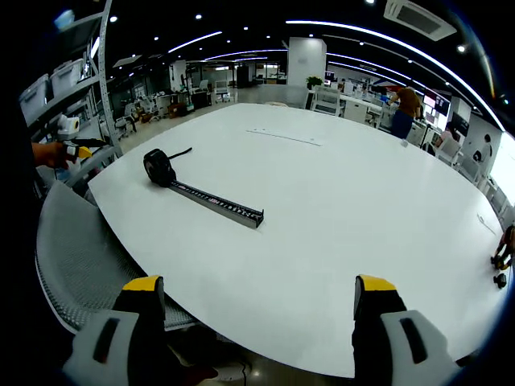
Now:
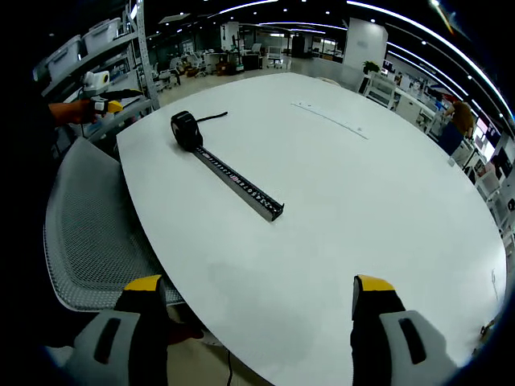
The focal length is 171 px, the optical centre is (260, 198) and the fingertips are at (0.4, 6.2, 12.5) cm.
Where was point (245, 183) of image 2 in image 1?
[224, 203]
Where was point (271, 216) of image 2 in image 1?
[255, 224]
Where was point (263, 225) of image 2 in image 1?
[248, 233]
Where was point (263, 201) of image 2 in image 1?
[244, 213]
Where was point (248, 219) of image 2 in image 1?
[232, 232]
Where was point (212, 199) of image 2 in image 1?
[197, 221]
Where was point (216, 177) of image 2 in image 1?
[195, 203]
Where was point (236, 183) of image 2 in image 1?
[216, 204]
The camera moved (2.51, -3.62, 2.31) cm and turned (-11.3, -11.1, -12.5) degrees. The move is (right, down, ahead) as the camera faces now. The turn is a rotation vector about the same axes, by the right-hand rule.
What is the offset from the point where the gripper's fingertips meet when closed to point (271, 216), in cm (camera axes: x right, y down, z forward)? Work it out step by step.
In image 1: (255, 224)
Lens distortion: small
With the camera's turn undone = (255, 224) rotated by (11.3, 11.1, 12.5) degrees = (286, 192)
Parallax in y = 192 - 216 = -24 px
Pixels from centre = 192 - 198 = -6 px
Depth = (focal length · move down - pixels from centre · move ahead) / parallax = (171 · (-3.62) - (-6) · 2.31) / (-24) = (-619.02 - (-13.86)) / (-24) = -605.16 / (-24) = 25.2 cm
Right of the camera = (x - centre x) · depth / focal length = (271 - 260) · 25.2 / 171 = 1.6 cm
Down from the camera = (y - centre y) · depth / focal length = (216 - 198) · 25.2 / 171 = 2.7 cm
From the fingertips = (right, down, depth) - fingertips = (1.6, 2.7, 25.2) - (0.4, 6.2, 12.5) = (1.2, -3.5, 12.7) cm
Is that point where the fingertips would close? no
